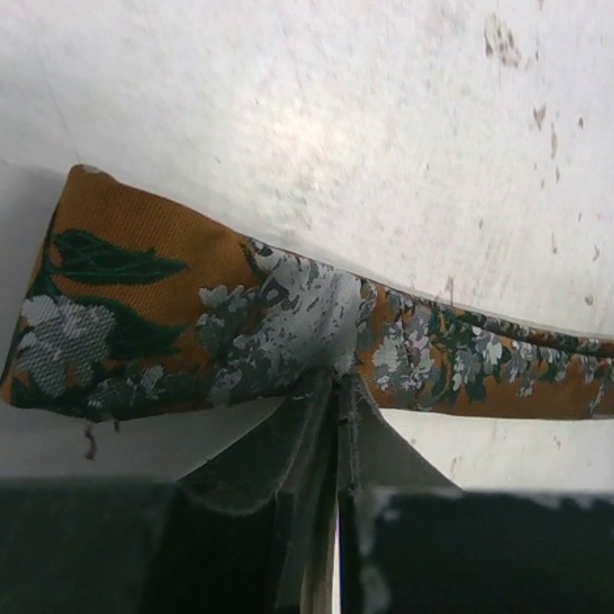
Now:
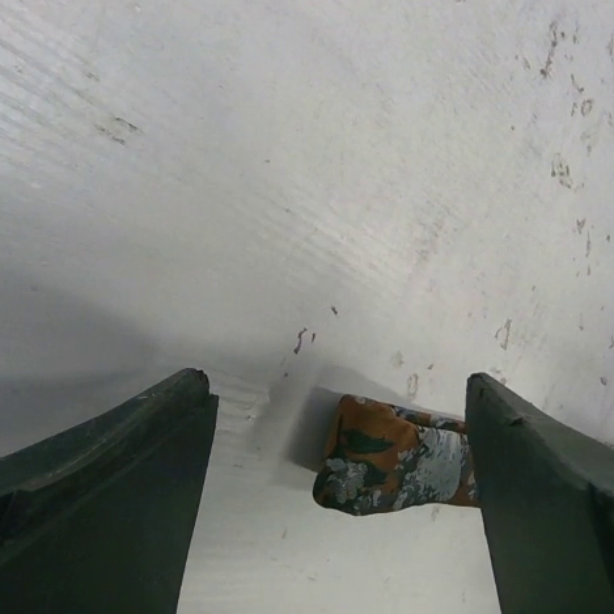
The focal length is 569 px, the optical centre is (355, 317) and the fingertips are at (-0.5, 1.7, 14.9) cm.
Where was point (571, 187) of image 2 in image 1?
[519, 65]
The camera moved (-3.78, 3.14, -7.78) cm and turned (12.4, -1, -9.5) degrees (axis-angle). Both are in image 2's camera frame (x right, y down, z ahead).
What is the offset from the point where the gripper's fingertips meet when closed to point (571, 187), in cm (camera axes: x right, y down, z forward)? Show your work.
Match in image 1: (519, 65)
Lens distortion: small
With the camera's turn undone = (519, 65) rotated by (-12.4, 1, 9.5) degrees = (547, 229)
Parallax in y = 229 - 187 = 42 px
Pixels from centre = 229 - 317 = -88 px
Depth = (focal length * move down - pixels from centre * move ahead) / parallax = (569 * 3.14 - (-88) * (-7.78)) / 42 = (1786.66 - 684.64) / 42 = 1102.02 / 42 = 26.2 cm
Right of the camera = (x - centre x) * depth / focal length = (571 - 355) * 26.2 / 569 = 9.9 cm
Down from the camera = (y - centre y) * depth / focal length = (187 - 317) * 26.2 / 569 = -6.0 cm
Offset = (right, down, depth) - fingertips = (9.9, -6.0, 26.2) - (-0.5, 1.7, 14.9) = (10.4, -7.7, 11.3) cm
If I closed now, would that point be between the fingertips? no
